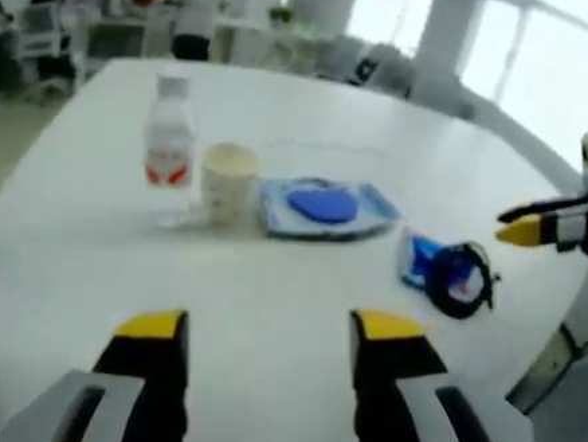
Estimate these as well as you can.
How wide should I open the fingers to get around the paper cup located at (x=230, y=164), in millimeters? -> 56 millimeters
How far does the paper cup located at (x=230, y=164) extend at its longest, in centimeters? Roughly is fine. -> 10 centimeters
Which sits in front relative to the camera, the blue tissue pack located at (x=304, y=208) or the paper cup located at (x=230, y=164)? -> the paper cup
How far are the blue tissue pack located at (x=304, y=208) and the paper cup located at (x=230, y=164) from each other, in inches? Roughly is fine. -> 5 inches
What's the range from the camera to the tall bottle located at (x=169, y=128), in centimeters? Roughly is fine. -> 25 centimeters
